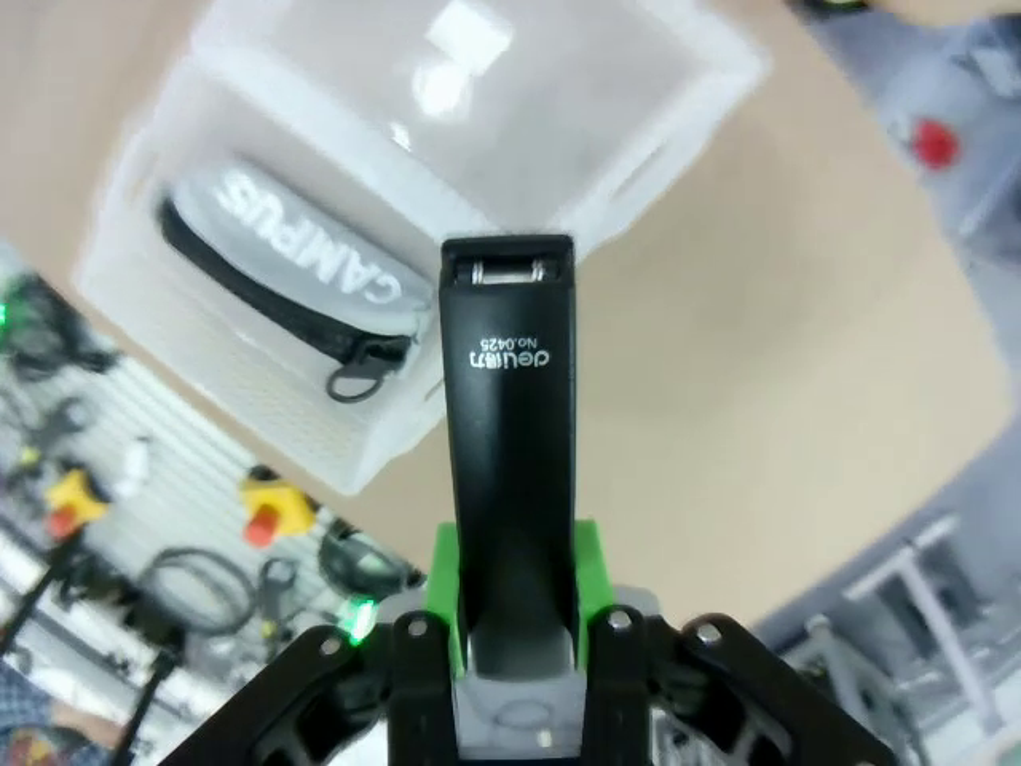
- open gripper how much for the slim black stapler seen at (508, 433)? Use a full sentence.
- The true width of the slim black stapler seen at (508, 433) is 1.0in.
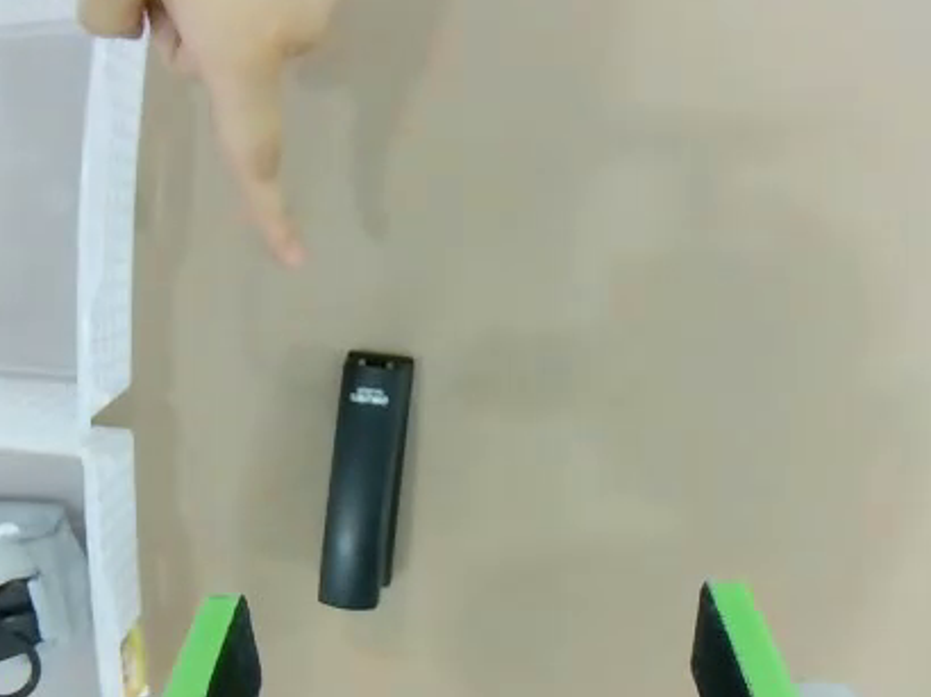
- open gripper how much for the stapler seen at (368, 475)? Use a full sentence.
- The true width of the stapler seen at (368, 475) is 1.2in.
